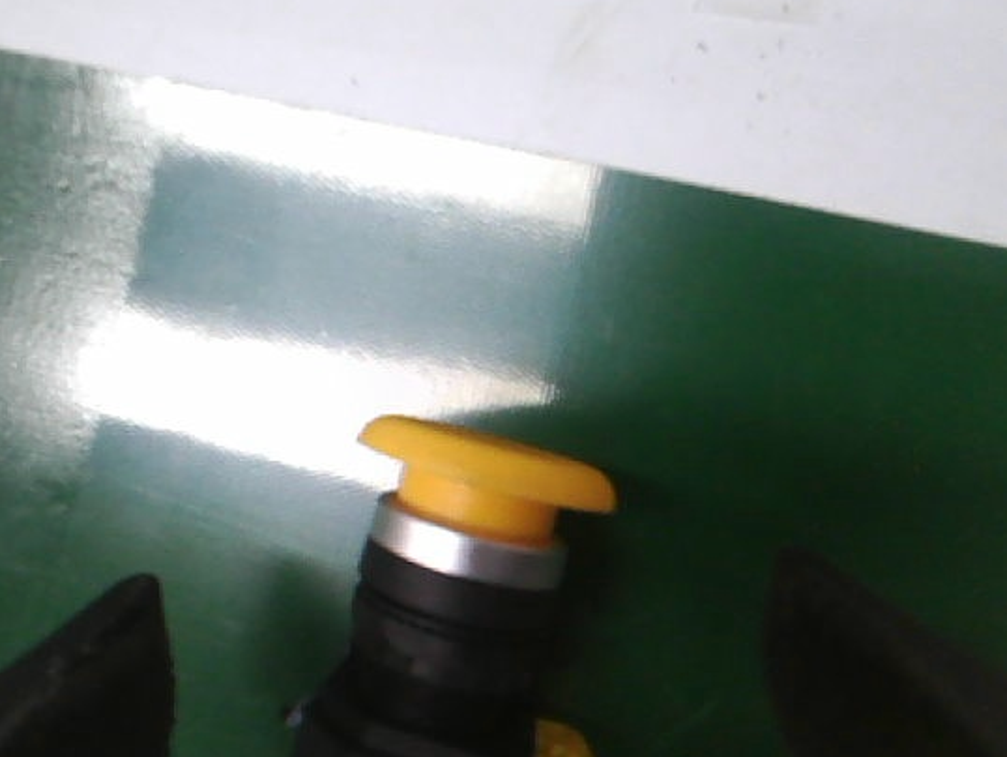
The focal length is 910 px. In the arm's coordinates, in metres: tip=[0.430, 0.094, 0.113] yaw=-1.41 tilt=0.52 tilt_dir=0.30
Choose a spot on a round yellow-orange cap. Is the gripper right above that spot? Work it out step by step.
Round yellow-orange cap: at (487, 486)
Spot straight below the gripper: (476, 632)
Error right in the image ≈ 0.002 m
Error up in the image ≈ 0.018 m
Image right, in the arm's axes = (cos(yaw), sin(yaw)) = (cos(-1.41), sin(-1.41)) = (0.160, -0.987)
Image up, in the arm's axes = (-sin(yaw), cos(yaw)) = (0.987, 0.160)
Move = error right · image right + error up · image up = 0.002 · (0.160, -0.987) + 0.018 · (0.987, 0.160) = (0.018, 0.001) m
Target = tip + move = (0.430, 0.094) + (0.018, 0.001) = (0.448, 0.095) m
Distance to move = √(0.018² + 0.001²) = 0.018 m
Lined up (within 0.02 m)? 0.018 < 0.02, so yes
